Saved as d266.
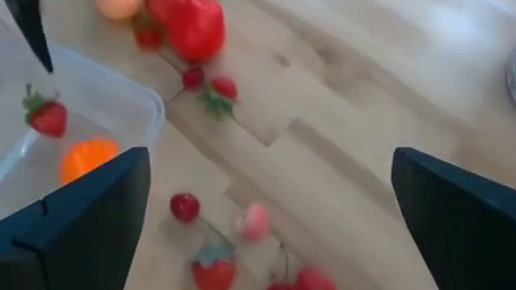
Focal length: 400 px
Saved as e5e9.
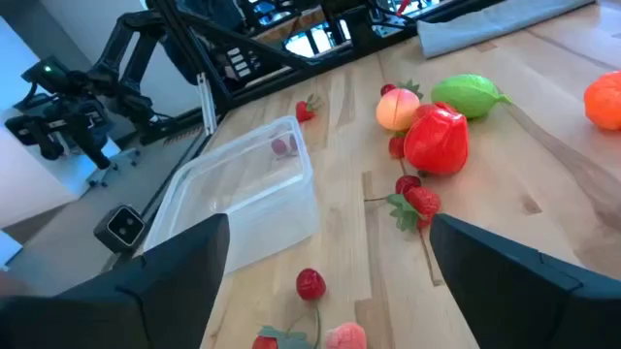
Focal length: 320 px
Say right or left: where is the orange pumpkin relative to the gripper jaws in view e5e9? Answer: right
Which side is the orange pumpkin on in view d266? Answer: left
